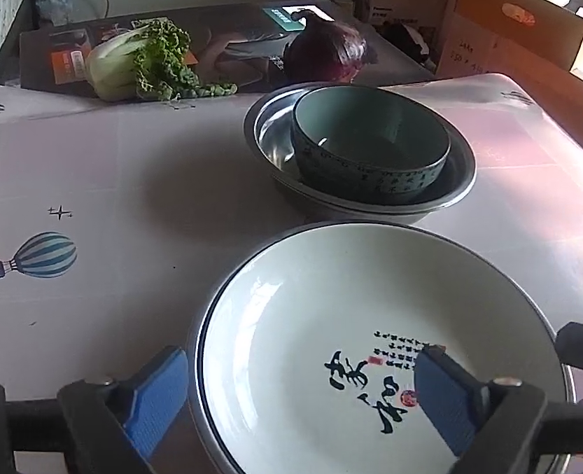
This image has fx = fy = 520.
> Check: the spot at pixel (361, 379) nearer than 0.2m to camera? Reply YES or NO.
NO.
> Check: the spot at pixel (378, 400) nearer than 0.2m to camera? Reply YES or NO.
NO.
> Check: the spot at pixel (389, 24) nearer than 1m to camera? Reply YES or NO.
NO.
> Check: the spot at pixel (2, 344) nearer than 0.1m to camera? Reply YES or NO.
NO.
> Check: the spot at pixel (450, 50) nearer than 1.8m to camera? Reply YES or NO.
YES.
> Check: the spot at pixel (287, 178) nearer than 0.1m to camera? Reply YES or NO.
NO.
